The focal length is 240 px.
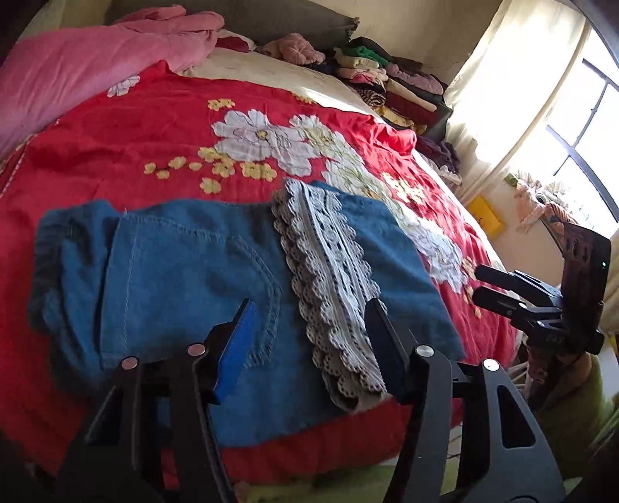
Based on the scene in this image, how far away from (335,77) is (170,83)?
1502 mm

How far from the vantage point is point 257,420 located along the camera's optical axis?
0.351ft

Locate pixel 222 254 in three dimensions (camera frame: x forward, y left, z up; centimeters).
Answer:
(16.1, 6.1, -0.5)

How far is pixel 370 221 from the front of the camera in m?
0.266

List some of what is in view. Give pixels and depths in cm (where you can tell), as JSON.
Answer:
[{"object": "bright curtained window", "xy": [542, 101]}, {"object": "blue denim pants", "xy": [185, 279], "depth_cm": 13.3}, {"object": "white lace trim band", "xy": [329, 279]}]

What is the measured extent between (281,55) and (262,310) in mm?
1778

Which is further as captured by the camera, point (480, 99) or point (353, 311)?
point (480, 99)

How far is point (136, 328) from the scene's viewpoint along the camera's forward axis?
0.091m

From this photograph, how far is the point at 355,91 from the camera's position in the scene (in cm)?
143.2

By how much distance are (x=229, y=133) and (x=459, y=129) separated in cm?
202.4

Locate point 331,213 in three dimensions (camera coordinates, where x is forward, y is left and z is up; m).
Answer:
(0.228, -0.021, 0.033)

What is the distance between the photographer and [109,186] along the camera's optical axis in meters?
0.173

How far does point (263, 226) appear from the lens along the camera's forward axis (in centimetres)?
19.9

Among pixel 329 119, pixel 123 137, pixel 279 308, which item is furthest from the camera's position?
pixel 329 119

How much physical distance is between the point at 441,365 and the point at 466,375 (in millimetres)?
15

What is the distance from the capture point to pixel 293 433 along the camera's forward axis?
12.4 centimetres

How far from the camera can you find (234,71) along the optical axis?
0.651 metres

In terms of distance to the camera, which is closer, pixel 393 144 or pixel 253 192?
pixel 253 192
